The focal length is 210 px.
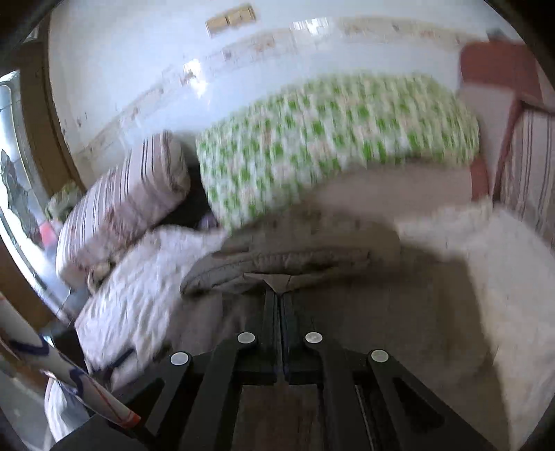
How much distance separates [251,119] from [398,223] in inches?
16.54

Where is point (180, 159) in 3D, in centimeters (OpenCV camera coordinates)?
(-28.2, -24.1, 56.6)

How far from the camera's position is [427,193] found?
410 mm

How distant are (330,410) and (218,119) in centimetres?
81.7

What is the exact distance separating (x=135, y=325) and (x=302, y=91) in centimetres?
65.2

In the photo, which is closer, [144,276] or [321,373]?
[321,373]

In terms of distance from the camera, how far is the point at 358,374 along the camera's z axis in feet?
0.204

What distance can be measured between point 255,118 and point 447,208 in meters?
0.520

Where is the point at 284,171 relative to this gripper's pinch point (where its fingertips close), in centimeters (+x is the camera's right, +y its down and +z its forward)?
(2.0, -17.4, 28.4)

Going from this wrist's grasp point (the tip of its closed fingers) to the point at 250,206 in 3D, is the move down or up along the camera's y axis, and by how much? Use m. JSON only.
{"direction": "up", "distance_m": 0.108}

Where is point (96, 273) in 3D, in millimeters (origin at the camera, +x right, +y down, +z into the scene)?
(-614, 115, 542)

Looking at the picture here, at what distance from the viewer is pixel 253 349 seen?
76 millimetres

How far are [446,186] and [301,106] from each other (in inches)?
15.56

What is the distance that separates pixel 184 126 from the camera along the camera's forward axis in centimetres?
69.2

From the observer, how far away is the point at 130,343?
350 mm

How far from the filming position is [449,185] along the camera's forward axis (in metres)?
0.384

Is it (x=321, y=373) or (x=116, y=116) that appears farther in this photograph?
(x=116, y=116)

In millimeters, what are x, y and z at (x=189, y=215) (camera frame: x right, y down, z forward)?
(-267, -77, 637)

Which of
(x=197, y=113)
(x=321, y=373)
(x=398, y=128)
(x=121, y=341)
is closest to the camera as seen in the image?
(x=321, y=373)

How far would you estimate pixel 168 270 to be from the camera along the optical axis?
0.524 m

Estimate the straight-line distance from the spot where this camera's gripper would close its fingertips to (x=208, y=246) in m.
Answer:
0.457

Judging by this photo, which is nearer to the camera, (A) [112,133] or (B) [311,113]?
(B) [311,113]

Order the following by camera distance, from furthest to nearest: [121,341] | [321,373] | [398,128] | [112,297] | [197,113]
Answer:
[197,113]
[112,297]
[121,341]
[398,128]
[321,373]

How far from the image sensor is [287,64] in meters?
0.526

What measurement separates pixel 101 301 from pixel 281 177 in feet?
2.166

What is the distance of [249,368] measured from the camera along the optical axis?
0.219ft

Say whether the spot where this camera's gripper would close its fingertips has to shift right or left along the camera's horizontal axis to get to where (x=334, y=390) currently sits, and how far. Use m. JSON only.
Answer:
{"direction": "right", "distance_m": 0.017}
